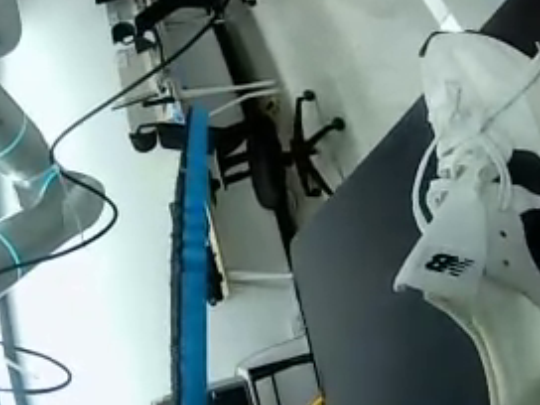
Point <529, 336> sits 0.7 feet from the camera.
Taking depth into account, point <76, 265> and point <130, 263> are 1.4 feet apart.
Looking at point <130, 263> and point <68, 231>, the one further back is point <130, 263>.
Comparing point <499, 374> and point <76, 265>, the more distant object is point <76, 265>.
